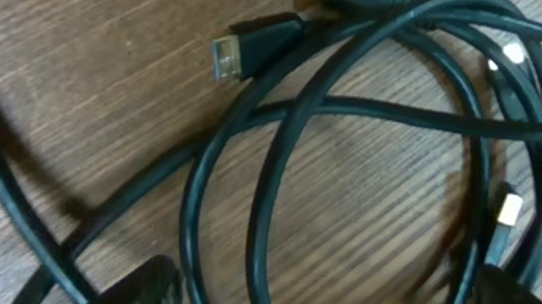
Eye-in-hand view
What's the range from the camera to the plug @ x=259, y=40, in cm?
Approx. 14.2 cm

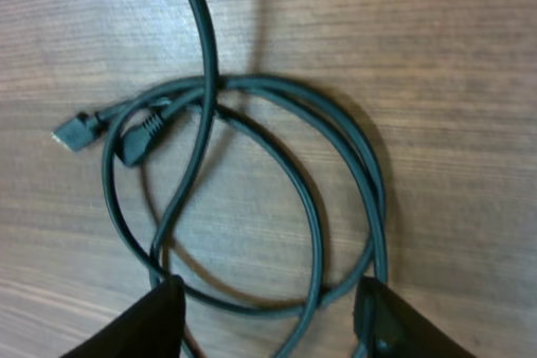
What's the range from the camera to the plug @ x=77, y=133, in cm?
Approx. 17.6 cm

